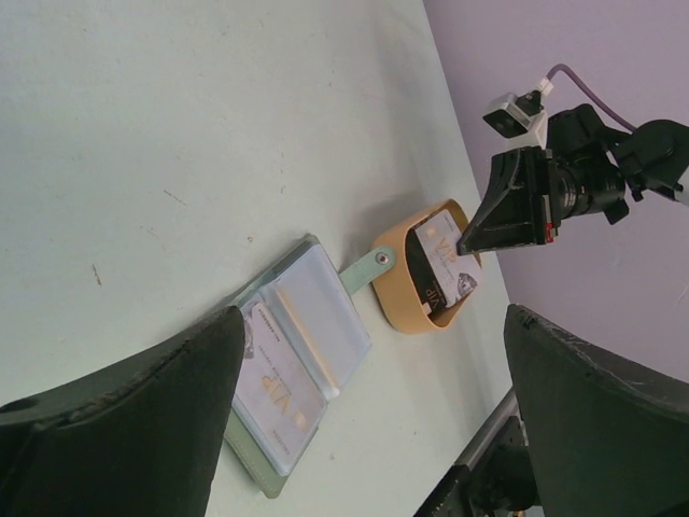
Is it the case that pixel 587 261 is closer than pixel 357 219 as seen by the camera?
No

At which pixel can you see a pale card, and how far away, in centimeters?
(280, 388), 28.7 centimeters

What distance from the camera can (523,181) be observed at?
1.497 ft

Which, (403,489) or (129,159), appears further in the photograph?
(403,489)

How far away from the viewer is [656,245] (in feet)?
2.178

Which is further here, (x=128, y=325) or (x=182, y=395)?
(x=128, y=325)

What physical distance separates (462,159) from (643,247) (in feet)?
1.011

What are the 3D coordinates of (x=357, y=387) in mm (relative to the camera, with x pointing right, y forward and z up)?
(11, 368, -102)

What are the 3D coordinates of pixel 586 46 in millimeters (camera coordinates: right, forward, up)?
(371, 680, 325)

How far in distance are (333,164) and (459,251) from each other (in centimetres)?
15.4

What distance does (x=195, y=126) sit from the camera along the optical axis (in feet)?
0.995

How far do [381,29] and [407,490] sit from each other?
0.531m

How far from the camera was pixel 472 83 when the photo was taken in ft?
2.573

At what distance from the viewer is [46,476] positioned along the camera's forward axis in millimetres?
64

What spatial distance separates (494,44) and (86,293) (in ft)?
2.456

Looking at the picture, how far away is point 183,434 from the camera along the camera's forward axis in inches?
4.14

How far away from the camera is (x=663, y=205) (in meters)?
0.651

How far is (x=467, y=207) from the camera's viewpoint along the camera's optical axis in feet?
2.248
